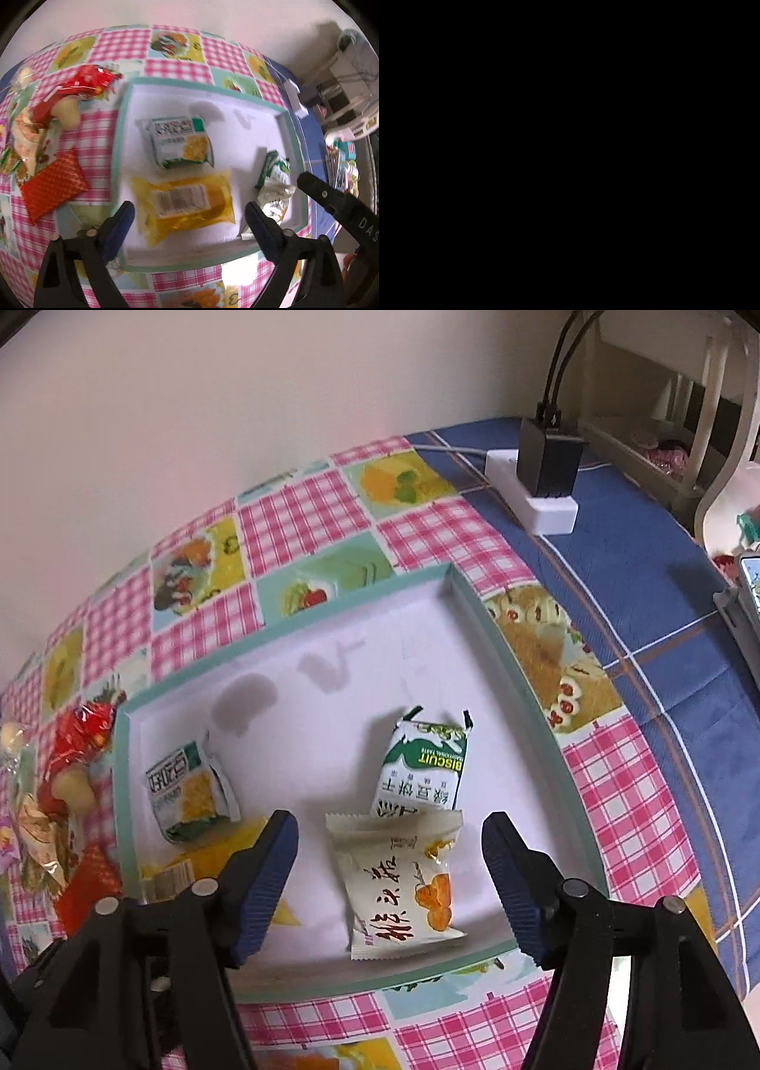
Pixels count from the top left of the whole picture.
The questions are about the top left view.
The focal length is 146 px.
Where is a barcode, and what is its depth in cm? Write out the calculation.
Position in the image: (187, 206)
Edges: (154, 206), (207, 195)
Span in the image = √((207 - 154)² + (206 - 195)²) = 54 px
Physical span ≈ 5.1 cm
Depth = focal length × physical span / span in the image = 146 × 5.1 / 54 = 13.8 cm
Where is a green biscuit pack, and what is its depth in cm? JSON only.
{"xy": [272, 173], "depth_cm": 18.8}
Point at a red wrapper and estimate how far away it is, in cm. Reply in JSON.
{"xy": [90, 78], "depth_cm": 13.0}
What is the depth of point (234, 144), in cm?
21.3
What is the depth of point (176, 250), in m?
0.155
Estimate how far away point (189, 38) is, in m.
0.253
